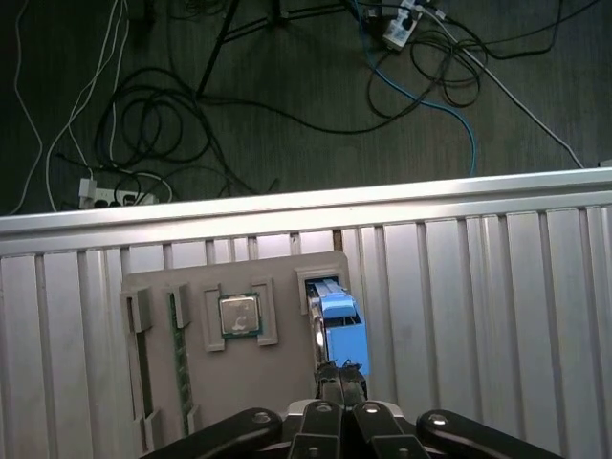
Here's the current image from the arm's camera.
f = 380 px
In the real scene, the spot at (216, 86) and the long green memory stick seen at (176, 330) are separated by 40.8 in, point to point.
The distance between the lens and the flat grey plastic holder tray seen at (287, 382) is 13.5 in.
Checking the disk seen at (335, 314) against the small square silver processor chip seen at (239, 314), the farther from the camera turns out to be the small square silver processor chip.
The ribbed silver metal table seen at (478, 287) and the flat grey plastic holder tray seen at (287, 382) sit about 7.9 in from each other.
